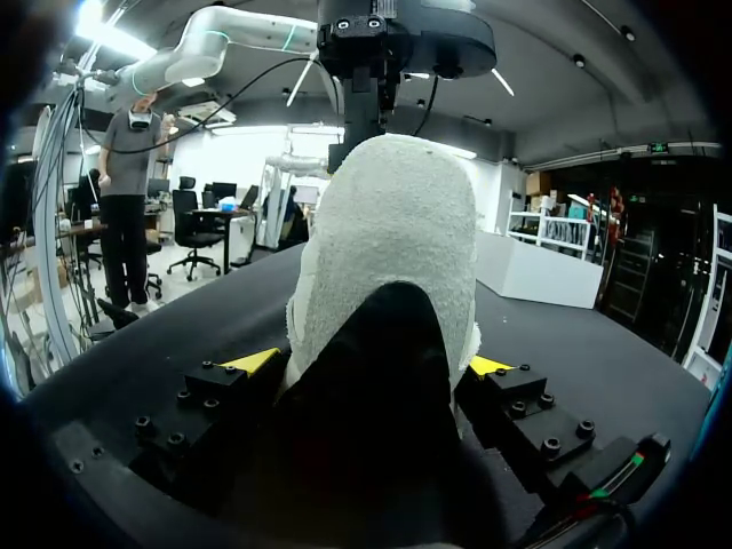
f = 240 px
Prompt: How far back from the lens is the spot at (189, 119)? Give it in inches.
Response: 125.9 inches

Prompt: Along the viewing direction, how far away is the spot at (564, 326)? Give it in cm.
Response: 25.5 centimeters

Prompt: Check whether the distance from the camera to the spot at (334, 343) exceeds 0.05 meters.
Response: Yes

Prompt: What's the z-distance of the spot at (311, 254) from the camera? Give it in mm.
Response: 79 millimeters

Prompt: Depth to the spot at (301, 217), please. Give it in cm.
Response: 403.8 centimeters

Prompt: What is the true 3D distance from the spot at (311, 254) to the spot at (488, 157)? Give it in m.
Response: 5.436 meters

